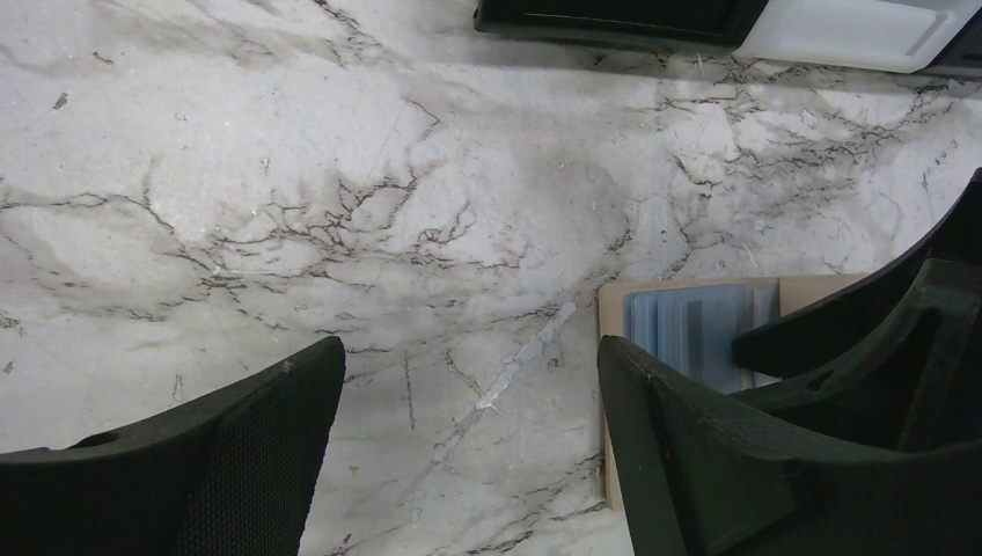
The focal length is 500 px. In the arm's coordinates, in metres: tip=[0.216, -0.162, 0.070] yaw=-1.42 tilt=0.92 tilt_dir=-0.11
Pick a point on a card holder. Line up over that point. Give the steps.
Card holder: at (684, 326)
Going straight down, the gripper lands at: (428, 330)
Gap right in the image ≈ 0.116 m
Gap up in the image ≈ 0.000 m
Image right, in the arm's axes = (cos(yaw), sin(yaw)) = (cos(-1.42), sin(-1.42)) = (0.150, -0.989)
Image up, in the arm's axes = (-sin(yaw), cos(yaw)) = (0.989, 0.150)
Move = gap right * image right + gap up * image up = 0.116 * (0.150, -0.989) + 0.000 * (0.989, 0.150) = (0.017, -0.115) m
New position = tip + move = (0.216, -0.162) + (0.017, -0.115) = (0.233, -0.277) m
Distance to move = sqrt(0.017^2 + (-0.115)^2) = 0.116 m
Lined up before the move (within 0.02 m)? 0.116 >= 0.02, so no
